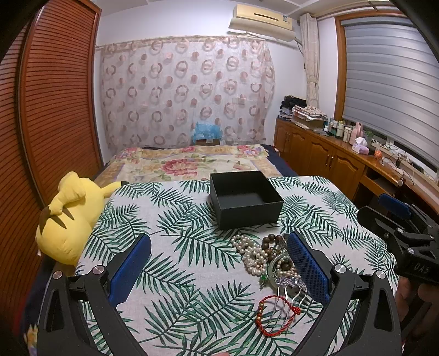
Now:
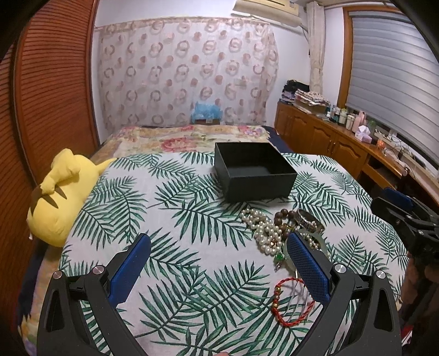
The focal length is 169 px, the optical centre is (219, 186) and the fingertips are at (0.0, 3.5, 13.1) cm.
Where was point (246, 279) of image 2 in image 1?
[234, 296]
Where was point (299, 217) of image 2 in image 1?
[283, 242]
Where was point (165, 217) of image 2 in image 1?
[165, 242]
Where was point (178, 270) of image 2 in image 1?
[177, 288]
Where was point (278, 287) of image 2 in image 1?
[261, 303]
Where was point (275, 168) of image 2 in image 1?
[266, 193]
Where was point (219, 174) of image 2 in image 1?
[213, 203]
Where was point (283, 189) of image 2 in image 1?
[271, 216]
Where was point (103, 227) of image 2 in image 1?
[112, 250]
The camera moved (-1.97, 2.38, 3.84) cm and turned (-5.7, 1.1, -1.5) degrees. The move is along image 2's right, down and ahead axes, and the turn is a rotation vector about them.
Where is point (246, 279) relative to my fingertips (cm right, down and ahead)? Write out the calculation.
Match in image 1: (234, 296)
Lens distortion: large, but it mostly cancels out here
With the camera's turn undone = (234, 296) rotated by (5.7, -1.1, 1.5) degrees = (227, 274)
Parallax in x = 227 - 246 = -19 px
Pixels from centre = 227 - 219 = 8 px
Depth = (focal length * move right - pixels from centre * move ahead) / parallax = (169 * (-1.97) - 8 * 3.84) / (-19) = (-332.93 - 30.72) / (-19) = -363.65 / (-19) = 19.1 cm
Right of the camera ~ 3.5 cm
Down from the camera ~ 11.9 cm
From the fingertips = (right, down, depth) - fingertips = (3.5, 11.9, 19.1) - (0.0, 3.5, 13.1) = (3.5, 8.4, 6.0) cm
Would the fingertips close on that exact spot? no
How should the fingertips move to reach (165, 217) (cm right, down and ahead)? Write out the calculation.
Match in image 1: (165, 242)
Lens distortion: small
With the camera's turn undone = (165, 242) rotated by (5.7, -1.1, 1.5) degrees = (162, 223)
Parallax in y = 223 - 217 = 6 px, too small to triangulate
Depth by eye ~ 25.6 cm
Right of the camera ~ -8.6 cm
Down from the camera ~ 4.9 cm
From the fingertips = (right, down, depth) - fingertips = (-8.6, 4.9, 25.6) - (0.0, 3.5, 13.1) = (-8.6, 1.4, 12.5) cm
Would the fingertips close on that exact spot? no
